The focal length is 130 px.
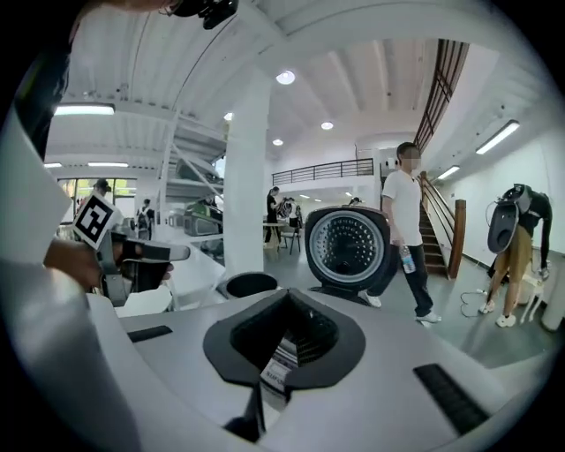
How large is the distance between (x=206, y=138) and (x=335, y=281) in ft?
4.509

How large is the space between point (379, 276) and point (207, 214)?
44.97 inches

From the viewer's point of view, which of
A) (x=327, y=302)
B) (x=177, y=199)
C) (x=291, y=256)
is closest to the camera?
(x=327, y=302)

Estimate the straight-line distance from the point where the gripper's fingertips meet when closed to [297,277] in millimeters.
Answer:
2138

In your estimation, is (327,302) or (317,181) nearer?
(327,302)

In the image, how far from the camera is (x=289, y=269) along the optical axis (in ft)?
7.762

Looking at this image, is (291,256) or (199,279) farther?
(291,256)

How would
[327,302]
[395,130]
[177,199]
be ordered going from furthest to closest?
[395,130] > [177,199] > [327,302]

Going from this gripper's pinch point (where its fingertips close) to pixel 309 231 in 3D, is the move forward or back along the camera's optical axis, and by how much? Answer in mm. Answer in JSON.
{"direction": "forward", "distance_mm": 329}

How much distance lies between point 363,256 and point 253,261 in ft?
2.907

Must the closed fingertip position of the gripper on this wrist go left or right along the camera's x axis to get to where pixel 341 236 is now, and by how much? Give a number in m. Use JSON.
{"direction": "right", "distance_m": 0.166}

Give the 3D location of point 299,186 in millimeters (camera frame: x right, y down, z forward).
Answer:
(544, -2043, 7036)

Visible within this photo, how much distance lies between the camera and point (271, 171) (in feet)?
25.538

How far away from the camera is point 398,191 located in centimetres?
86.9

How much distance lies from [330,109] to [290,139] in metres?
2.826

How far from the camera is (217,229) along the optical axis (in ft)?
3.389

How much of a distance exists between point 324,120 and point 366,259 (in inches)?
278.47

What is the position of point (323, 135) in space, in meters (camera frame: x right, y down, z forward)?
(1.702, -4.478, 5.846)

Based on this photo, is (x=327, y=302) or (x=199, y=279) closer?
(x=327, y=302)

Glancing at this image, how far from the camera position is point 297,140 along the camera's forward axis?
6581mm

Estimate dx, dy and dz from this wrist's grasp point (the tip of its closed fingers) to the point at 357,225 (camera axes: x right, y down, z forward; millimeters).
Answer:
(202, -49, 249)

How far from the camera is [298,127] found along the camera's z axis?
588.9cm

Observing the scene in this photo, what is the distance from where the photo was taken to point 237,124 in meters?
0.880

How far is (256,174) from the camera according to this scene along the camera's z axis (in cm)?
99.4

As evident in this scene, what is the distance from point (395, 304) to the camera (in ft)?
3.937

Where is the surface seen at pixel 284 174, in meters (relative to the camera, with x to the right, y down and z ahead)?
(-0.292, -2.911, 7.436)

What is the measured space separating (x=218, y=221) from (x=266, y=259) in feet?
6.471
